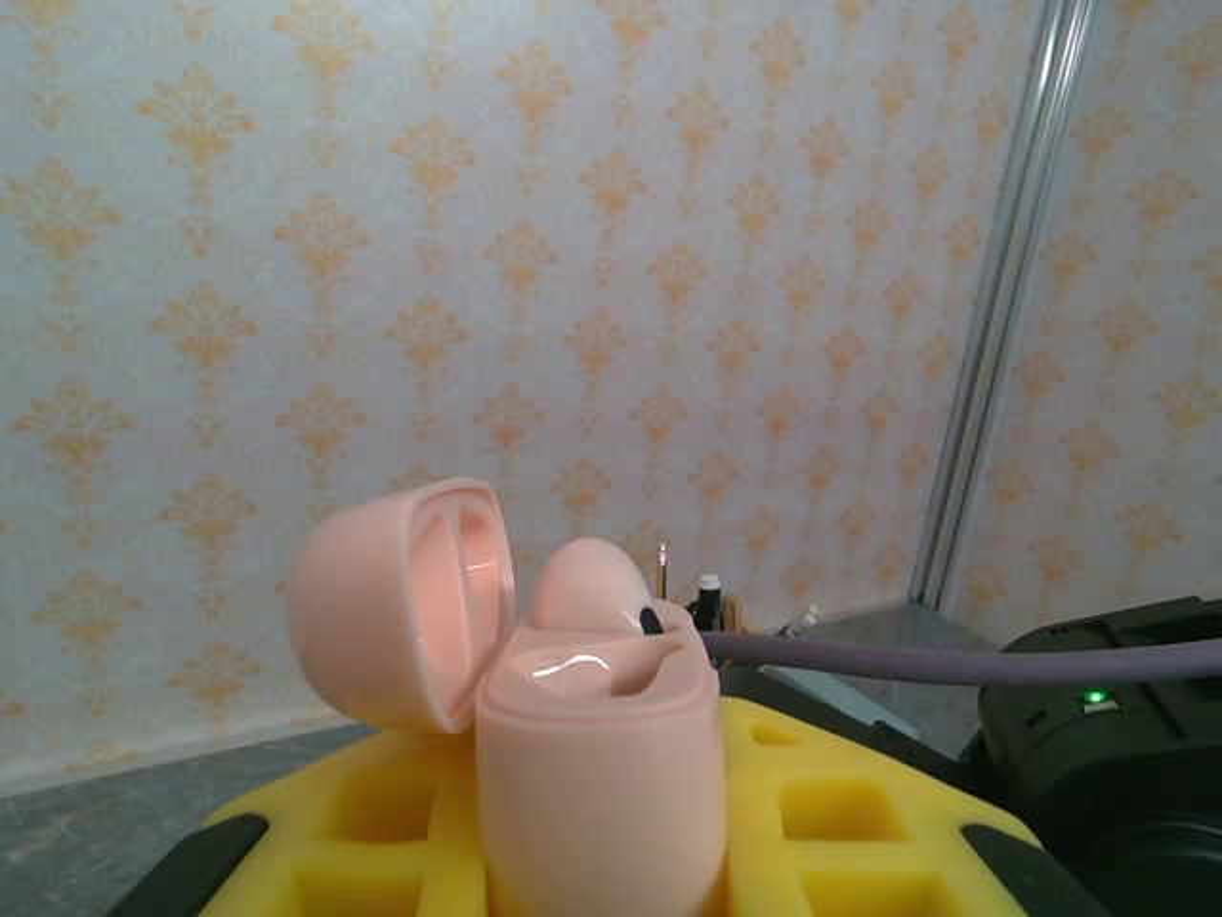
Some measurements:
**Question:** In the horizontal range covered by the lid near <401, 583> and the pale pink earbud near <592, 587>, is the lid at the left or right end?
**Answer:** left

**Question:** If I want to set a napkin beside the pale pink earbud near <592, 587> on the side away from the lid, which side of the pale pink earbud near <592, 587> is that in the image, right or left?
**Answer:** right

